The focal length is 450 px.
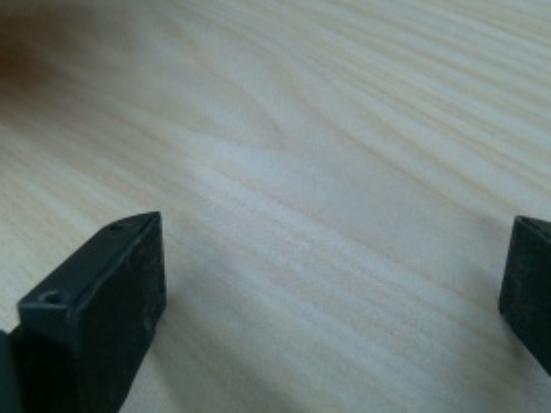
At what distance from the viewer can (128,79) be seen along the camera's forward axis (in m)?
0.139

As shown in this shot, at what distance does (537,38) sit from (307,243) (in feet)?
0.352

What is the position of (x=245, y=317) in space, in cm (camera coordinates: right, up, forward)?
(-0.7, -2.5, 10.3)

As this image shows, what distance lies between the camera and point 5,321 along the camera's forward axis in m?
0.103

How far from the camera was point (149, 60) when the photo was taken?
0.469 feet

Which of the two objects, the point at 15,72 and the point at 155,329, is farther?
the point at 15,72

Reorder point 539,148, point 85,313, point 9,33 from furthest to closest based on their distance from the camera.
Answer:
point 9,33
point 539,148
point 85,313

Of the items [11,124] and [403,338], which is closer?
[403,338]

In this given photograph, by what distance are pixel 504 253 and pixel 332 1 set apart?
0.103 m

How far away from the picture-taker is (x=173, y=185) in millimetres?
120

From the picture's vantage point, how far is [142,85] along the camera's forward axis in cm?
13.8

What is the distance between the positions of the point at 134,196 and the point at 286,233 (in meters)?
0.041

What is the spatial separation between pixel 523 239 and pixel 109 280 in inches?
2.84

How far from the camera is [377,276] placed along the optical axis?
106 mm

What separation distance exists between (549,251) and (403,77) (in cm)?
7.9

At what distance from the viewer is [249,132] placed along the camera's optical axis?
0.421ft

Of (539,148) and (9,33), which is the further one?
(9,33)

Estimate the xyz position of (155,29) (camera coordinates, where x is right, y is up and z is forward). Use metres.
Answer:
(-0.040, 0.059, 0.150)

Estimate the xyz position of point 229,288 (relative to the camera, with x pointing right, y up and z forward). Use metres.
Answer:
(-0.011, -0.019, 0.106)

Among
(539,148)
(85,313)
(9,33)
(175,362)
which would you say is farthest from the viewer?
(9,33)

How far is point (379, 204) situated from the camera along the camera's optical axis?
0.380 ft

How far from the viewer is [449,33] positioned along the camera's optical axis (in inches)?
5.74
